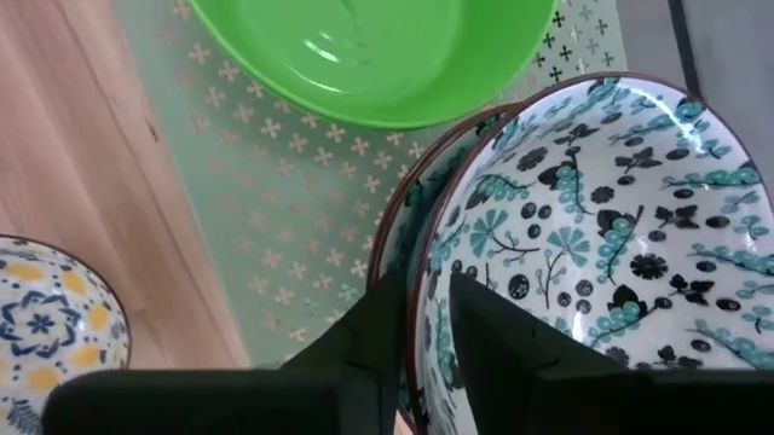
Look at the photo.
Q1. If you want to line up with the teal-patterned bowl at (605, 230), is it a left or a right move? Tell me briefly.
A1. Confirmed: right.

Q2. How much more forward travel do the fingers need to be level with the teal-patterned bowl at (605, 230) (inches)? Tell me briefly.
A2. I'd say 1.7 inches.

